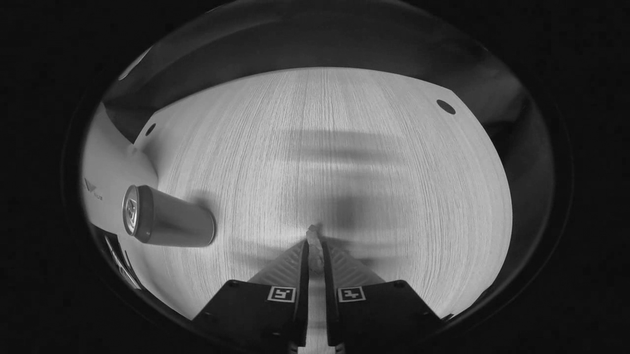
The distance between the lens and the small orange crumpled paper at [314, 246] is 13 cm.
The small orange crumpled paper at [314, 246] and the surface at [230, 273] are 12 cm apart.
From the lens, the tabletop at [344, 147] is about 20 cm away.
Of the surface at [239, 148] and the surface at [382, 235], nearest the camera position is the surface at [382, 235].
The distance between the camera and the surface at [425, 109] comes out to 25 cm.
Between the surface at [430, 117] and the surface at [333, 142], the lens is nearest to the surface at [333, 142].
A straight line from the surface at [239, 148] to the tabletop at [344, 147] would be 15 cm long.
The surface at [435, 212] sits 16 cm from the camera.
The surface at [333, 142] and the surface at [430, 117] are 24 cm apart.
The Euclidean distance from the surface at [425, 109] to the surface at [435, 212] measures 26 cm.
